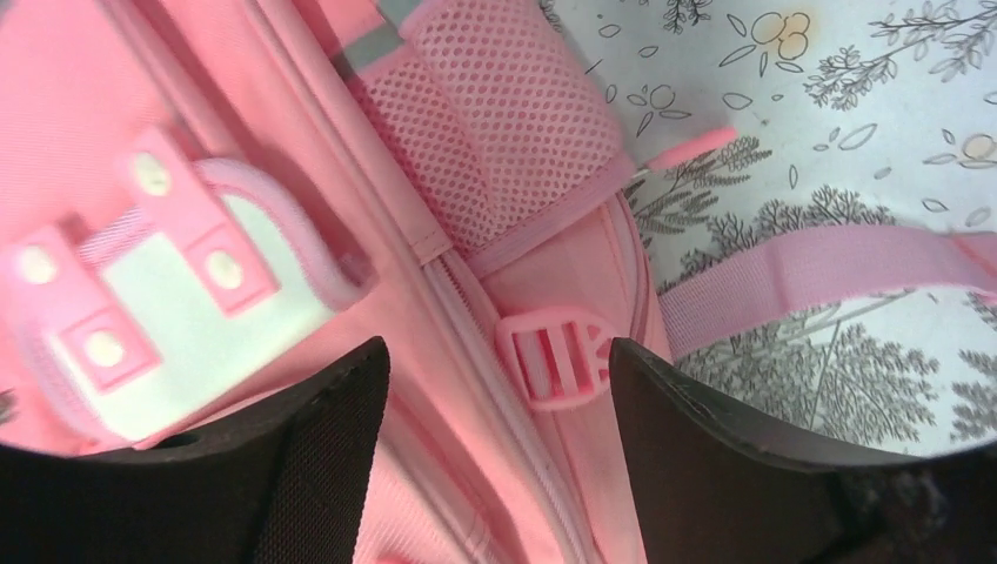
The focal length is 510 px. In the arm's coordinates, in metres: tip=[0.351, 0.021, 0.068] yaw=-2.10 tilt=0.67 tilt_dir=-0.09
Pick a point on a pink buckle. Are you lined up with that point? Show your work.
Pink buckle: at (553, 358)
Spot straight below the gripper: (519, 328)
Offset right in the picture ~ 0.011 m
Offset up in the picture ~ -0.010 m
Picture right, in the arm's axes = (cos(yaw), sin(yaw)) = (cos(-2.10), sin(-2.10)) = (-0.505, -0.863)
Picture up, in the arm's axes = (-sin(yaw), cos(yaw)) = (0.863, -0.505)
Move = offset right * picture right + offset up * picture up = 0.011 * (-0.505, -0.863) + (-0.010) * (0.863, -0.505) = (-0.014, -0.004) m
New position = tip + move = (0.351, 0.021) + (-0.014, -0.004) = (0.337, 0.017) m
Distance to move = sqrt((-0.014)**2 + (-0.004)**2) = 0.015 m
Lined up (within 0.02 m)? 0.015 < 0.02, so yes
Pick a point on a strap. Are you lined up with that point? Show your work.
Strap: at (813, 276)
Spot straight below the gripper: (519, 328)
Offset right in the picture ~ 0.091 m
Offset up in the picture ~ 0.015 m
Picture right, in the arm's axes = (cos(yaw), sin(yaw)) = (cos(-2.10), sin(-2.10)) = (-0.505, -0.863)
Picture up, in the arm's axes = (-sin(yaw), cos(yaw)) = (0.863, -0.505)
Move = offset right * picture right + offset up * picture up = 0.091 * (-0.505, -0.863) + 0.015 * (0.863, -0.505) = (-0.033, -0.086) m
New position = tip + move = (0.351, 0.021) + (-0.033, -0.086) = (0.318, -0.065) m
Distance to move = sqrt((-0.033)**2 + (-0.086)**2) = 0.092 m
Lined up (within 0.02 m)? 0.092 >= 0.02, so no
